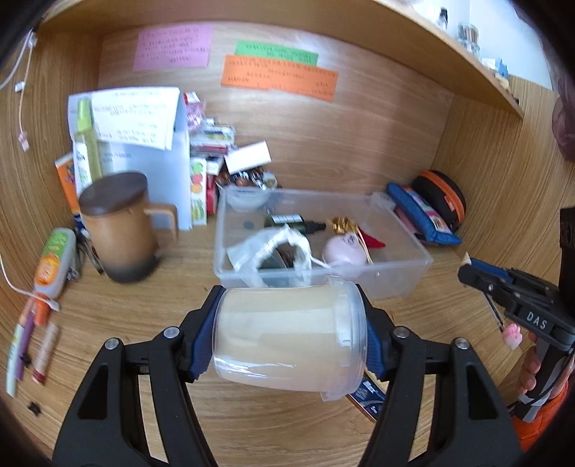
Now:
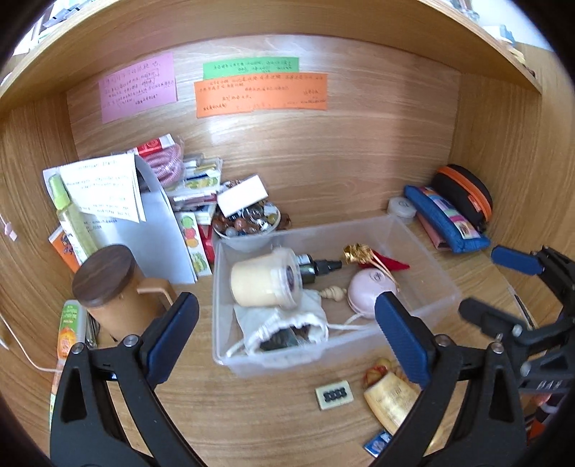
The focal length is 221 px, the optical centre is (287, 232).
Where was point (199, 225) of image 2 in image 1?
[207, 173]
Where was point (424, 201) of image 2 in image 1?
[403, 196]
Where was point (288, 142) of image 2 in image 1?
[294, 123]
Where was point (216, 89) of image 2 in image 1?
[244, 65]
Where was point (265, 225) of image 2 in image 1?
[263, 186]
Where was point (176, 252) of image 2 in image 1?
[180, 192]
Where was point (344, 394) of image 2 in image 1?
hidden
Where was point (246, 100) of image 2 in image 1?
[267, 79]
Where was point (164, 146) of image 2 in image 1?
[189, 100]
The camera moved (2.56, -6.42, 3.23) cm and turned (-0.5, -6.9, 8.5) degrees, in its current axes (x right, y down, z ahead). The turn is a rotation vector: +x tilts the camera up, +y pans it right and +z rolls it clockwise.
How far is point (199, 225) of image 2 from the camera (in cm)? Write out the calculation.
Match in image 1: (207, 173)
Lens distortion: too large to triangulate
Estimated depth ≈ 28.4 cm
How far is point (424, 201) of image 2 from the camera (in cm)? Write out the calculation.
Match in image 1: (403, 196)
Lens distortion: too large to triangulate
Estimated depth ≈ 37.7 cm
